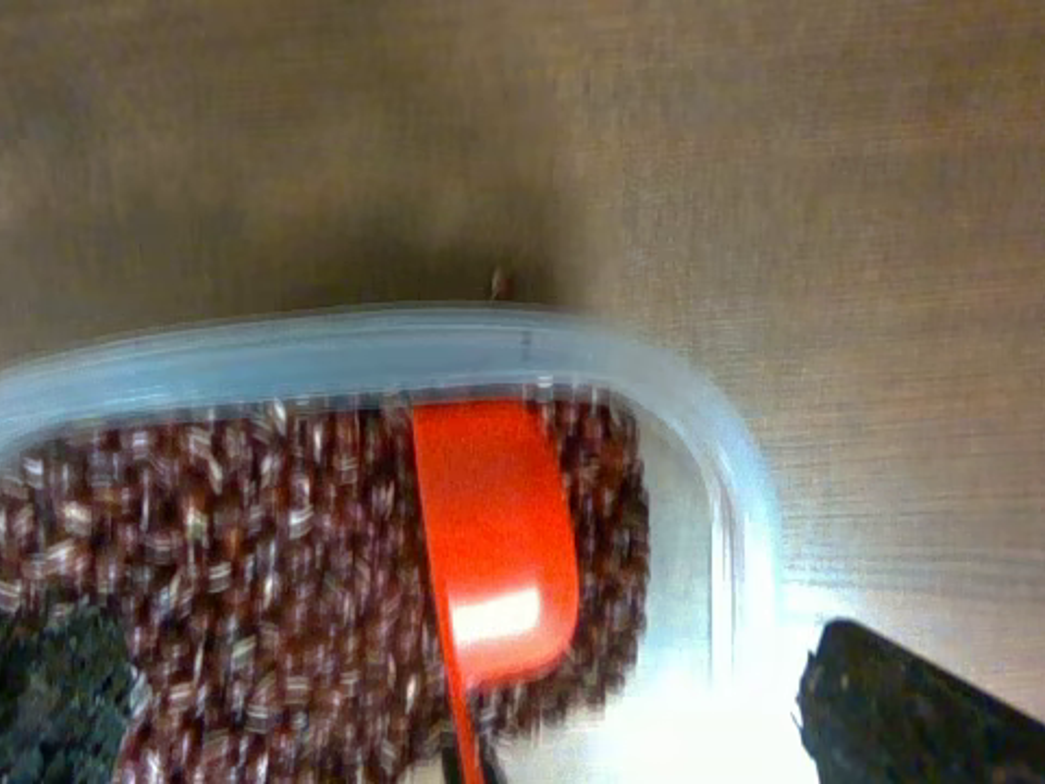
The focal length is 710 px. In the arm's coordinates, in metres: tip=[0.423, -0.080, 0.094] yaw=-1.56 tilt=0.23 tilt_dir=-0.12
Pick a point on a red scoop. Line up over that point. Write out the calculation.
Red scoop: pixel (495, 534)
Going straight down, the gripper lands at: (471, 541)
Gap right in the image ≈ 0.004 m
Gap up in the image ≈ 0.001 m
Image right, in the arm's axes = (cos(yaw), sin(yaw)) = (cos(-1.56), sin(-1.56)) = (0.011, -1.000)
Image up, in the arm's axes = (-sin(yaw), cos(yaw)) = (1.000, 0.011)
Move = gap right × image right + gap up × image up = 0.004 × (0.011, -1.000) + 0.001 × (1.000, 0.011) = (0.001, -0.004) m
Target = tip + move = (0.423, -0.080) + (0.001, -0.004) = (0.424, -0.084) m
Length of the move = √(0.001² + (-0.004)²) = 0.004 m
Already lined up (within 0.02 m)? 0.004 < 0.02, so yes
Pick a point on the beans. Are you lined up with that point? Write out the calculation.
Beans: pixel (223, 569)
Going straight down, the gripper lands at: (471, 541)
Gap right in the image ≈ -0.050 m
Gap up in the image ≈ -0.011 m
Image right, in the arm's axes = (cos(yaw), sin(yaw)) = (cos(-1.56), sin(-1.56)) = (0.011, -1.000)
Image up, in the arm's axes = (-sin(yaw), cos(yaw)) = (1.000, 0.011)
Move = gap right × image right + gap up × image up = -0.050 × (0.011, -1.000) + (-0.011) × (1.000, 0.011) = (-0.012, 0.050) m
Target = tip + move = (0.423, -0.080) + (-0.012, 0.050) = (0.411, -0.030) m
Length of the move = √((-0.012)² + 0.050²) = 0.051 m
Lined up (within 0.02 m)? 0.051 ≥ 0.02, so no
